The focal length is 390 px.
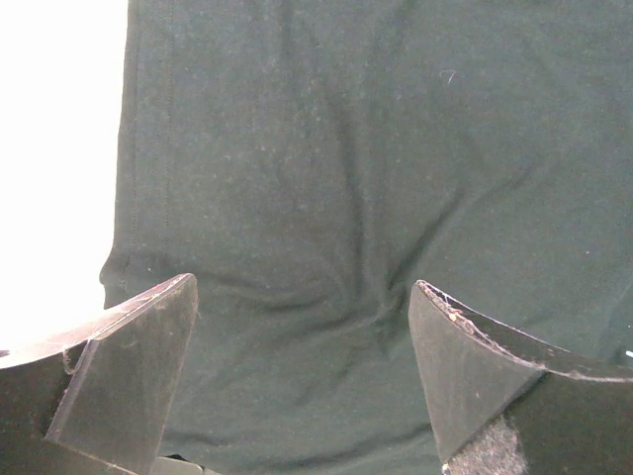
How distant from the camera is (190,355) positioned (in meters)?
0.292

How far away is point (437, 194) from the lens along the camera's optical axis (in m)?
0.277

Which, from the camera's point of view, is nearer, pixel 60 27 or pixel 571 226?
pixel 60 27

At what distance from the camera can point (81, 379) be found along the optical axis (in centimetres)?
7.7

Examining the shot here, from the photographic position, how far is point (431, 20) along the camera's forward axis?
254 millimetres

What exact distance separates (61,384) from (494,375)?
8.3cm

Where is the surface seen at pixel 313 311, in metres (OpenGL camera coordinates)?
(-0.001, -0.051, -0.290)

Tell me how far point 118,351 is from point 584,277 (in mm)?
327

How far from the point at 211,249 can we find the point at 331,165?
0.340ft

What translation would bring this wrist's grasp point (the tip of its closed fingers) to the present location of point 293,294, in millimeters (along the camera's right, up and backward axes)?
(-11, -21, -138)

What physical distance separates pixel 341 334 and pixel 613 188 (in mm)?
229

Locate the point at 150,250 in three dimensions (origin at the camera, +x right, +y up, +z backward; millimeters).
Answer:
(-116, -6, -274)

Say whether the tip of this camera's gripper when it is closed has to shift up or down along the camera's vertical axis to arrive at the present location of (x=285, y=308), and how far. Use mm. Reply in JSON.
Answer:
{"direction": "down", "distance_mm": 32}

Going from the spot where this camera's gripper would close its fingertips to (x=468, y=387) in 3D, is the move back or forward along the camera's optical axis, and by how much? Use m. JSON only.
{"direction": "back", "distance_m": 0.059}

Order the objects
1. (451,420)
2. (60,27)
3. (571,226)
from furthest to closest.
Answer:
(571,226), (60,27), (451,420)

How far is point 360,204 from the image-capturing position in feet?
0.906

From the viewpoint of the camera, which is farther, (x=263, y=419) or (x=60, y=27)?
(x=263, y=419)

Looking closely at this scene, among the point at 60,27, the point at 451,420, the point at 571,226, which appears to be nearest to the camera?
the point at 451,420

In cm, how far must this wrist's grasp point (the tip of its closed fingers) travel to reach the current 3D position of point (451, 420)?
7.0

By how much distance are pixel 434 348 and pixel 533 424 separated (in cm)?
5.3

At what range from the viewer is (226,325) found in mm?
288

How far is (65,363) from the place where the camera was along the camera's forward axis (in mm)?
72

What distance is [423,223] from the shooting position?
0.281 m

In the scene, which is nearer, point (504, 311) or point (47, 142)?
point (47, 142)

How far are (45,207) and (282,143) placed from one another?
169 millimetres

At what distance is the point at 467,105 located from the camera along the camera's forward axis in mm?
266

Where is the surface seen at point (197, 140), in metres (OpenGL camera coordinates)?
(-0.079, 0.069, -0.261)
